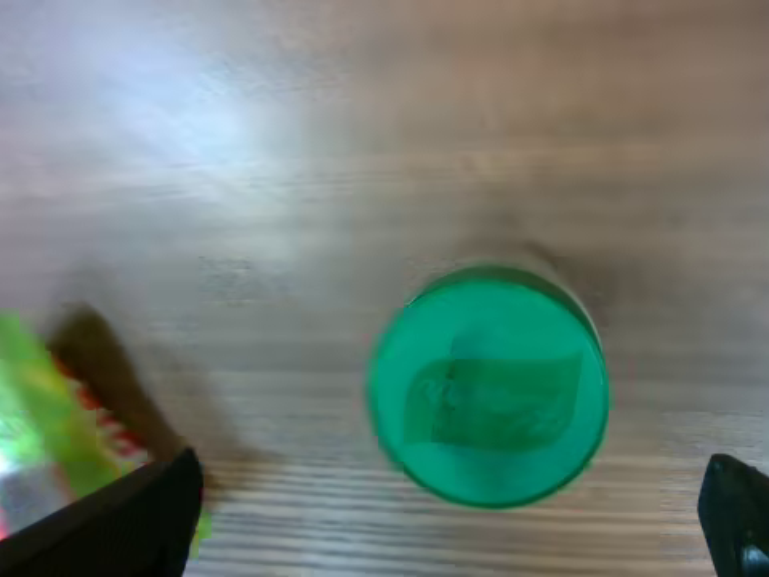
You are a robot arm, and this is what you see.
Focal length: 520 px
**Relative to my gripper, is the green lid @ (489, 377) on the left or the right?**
Right

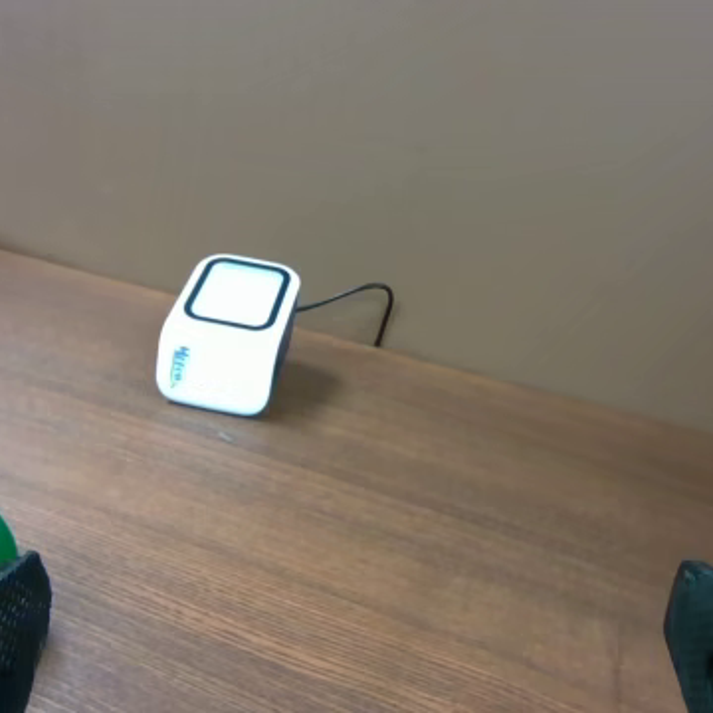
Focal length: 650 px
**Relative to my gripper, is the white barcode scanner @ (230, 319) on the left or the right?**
Left

